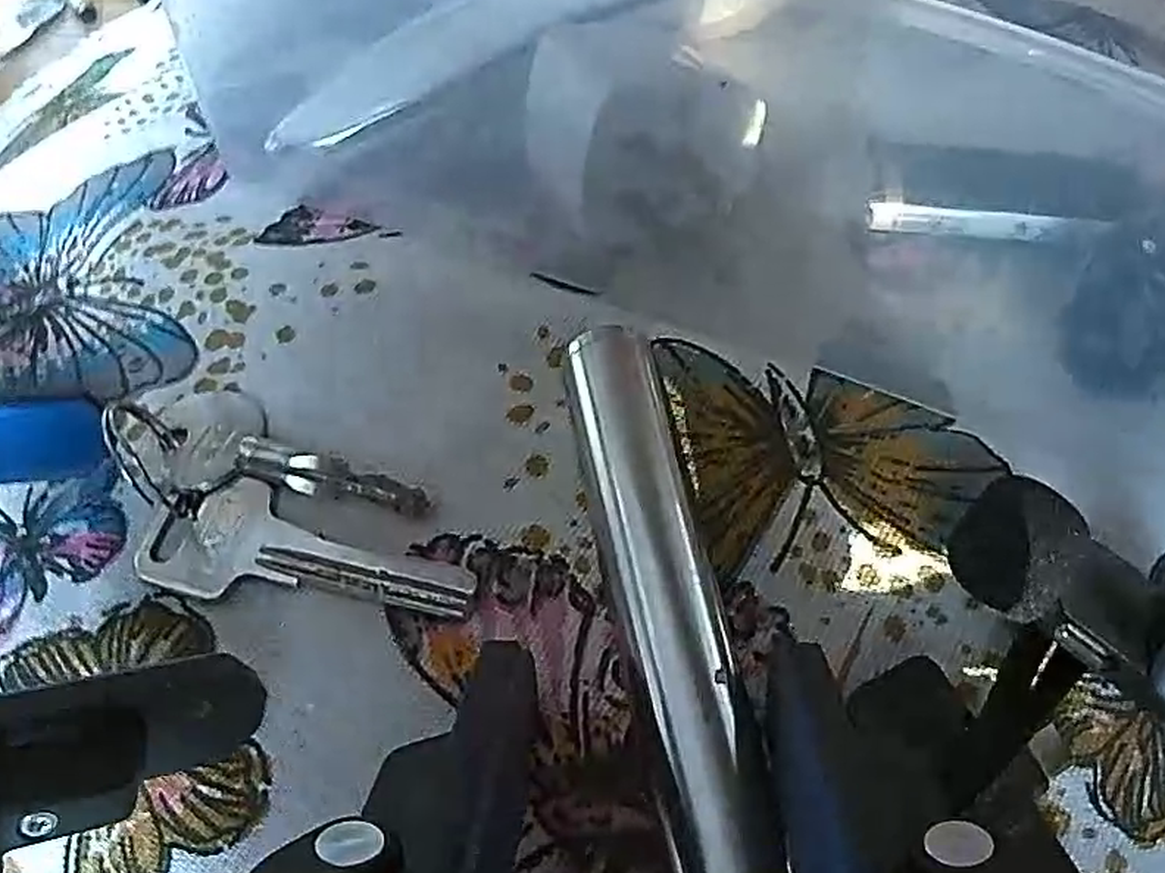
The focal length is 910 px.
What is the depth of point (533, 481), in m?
0.14
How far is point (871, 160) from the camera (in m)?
0.12
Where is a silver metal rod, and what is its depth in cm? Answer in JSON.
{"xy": [655, 566], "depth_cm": 12.2}
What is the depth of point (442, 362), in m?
0.16
